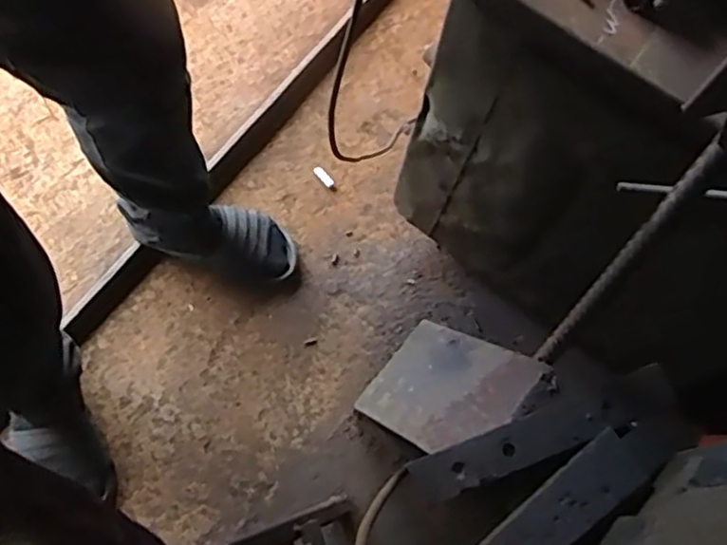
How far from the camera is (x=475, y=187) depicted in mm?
817

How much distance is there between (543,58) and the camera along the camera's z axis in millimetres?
600

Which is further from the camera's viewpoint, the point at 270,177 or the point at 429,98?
the point at 270,177

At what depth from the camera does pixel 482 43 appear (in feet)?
2.087

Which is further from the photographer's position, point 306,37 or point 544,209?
point 306,37

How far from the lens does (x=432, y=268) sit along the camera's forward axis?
103.2 cm

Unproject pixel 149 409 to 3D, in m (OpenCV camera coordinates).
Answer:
(-0.296, 0.189, 0.935)

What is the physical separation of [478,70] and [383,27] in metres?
0.571

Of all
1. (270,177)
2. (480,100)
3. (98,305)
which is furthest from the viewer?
(270,177)

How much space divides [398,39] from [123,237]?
0.569 meters

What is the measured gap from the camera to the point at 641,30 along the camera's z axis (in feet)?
1.881

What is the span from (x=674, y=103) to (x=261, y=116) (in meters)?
0.729

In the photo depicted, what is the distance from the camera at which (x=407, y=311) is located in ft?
3.325

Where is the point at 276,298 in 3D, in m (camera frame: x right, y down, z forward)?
(-0.129, 0.039, 1.010)

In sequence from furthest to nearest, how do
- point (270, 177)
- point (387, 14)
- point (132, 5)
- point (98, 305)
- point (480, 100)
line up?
point (387, 14), point (270, 177), point (98, 305), point (480, 100), point (132, 5)

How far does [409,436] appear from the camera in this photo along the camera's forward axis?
0.778 metres

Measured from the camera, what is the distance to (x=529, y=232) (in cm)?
81.2

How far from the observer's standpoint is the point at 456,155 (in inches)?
31.05

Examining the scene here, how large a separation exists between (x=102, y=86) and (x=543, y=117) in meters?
0.418

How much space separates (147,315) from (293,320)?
21.1 centimetres

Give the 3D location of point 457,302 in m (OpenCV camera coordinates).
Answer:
(0.142, 0.045, 1.019)

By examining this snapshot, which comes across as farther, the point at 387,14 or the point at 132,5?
the point at 387,14

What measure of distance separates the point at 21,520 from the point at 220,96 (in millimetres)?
986
